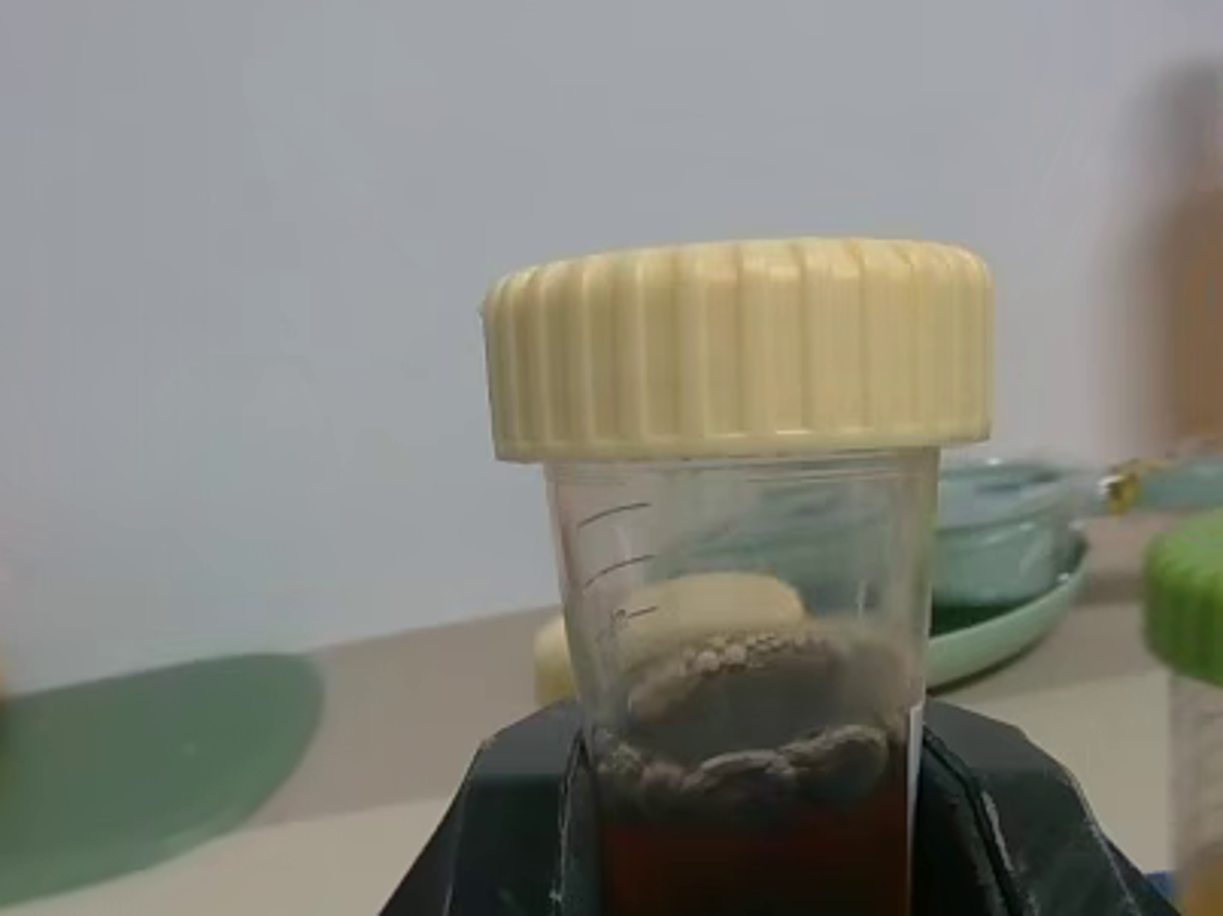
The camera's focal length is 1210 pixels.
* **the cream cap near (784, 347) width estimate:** 11 mm
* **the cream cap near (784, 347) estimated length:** 31 mm
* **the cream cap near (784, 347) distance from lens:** 66 mm
